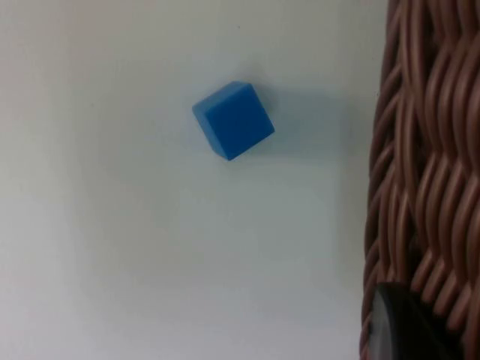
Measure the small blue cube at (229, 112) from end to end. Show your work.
True size ≈ 3.6 cm
Edge pixels: (217, 90), (249, 148)
Size in the image = √((249 - 217)² + (148 - 90)²) = 66 px
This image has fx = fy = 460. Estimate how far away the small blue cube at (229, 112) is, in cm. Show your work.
Distance = focal length × true size / size in the image = 460 × 3.6 / 66 = 25.1 cm
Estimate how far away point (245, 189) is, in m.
0.28
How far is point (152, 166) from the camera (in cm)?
25.6
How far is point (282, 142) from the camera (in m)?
0.28
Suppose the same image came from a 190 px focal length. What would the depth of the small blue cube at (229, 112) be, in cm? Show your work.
Distance = focal length × true size / size in the image = 190 × 3.6 / 66 = 10.4 cm
